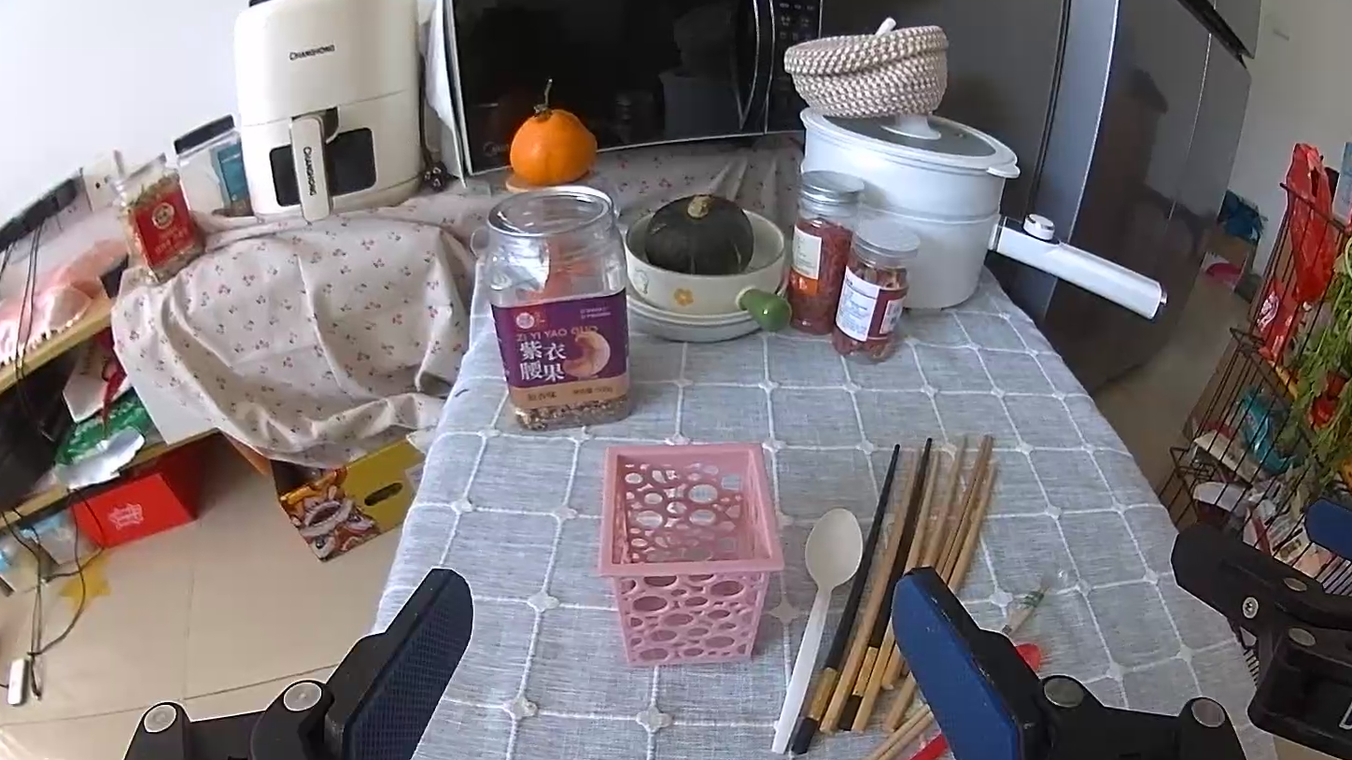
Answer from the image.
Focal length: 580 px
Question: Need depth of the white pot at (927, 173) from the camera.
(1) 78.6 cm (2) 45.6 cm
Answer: (2)

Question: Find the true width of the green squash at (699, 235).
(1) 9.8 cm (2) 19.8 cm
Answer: (1)

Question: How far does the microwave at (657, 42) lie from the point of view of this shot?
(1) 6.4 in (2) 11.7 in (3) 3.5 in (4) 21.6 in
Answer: (4)

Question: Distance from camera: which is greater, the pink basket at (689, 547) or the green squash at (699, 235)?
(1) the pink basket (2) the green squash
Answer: (2)

